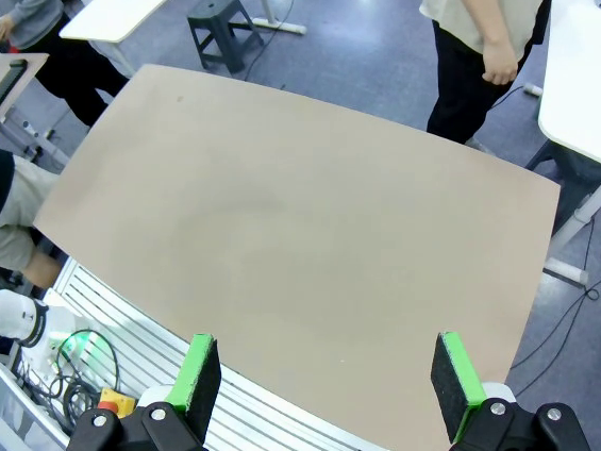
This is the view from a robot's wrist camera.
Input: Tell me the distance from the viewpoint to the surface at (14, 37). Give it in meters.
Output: 1.337 m
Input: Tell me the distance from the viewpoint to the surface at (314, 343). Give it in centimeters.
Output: 64.9 cm
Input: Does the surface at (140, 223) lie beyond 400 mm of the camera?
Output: Yes
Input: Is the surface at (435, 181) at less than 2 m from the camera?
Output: Yes
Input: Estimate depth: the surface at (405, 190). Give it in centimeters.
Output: 73.1 cm
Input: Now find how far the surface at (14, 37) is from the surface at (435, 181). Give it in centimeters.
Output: 196.0 cm
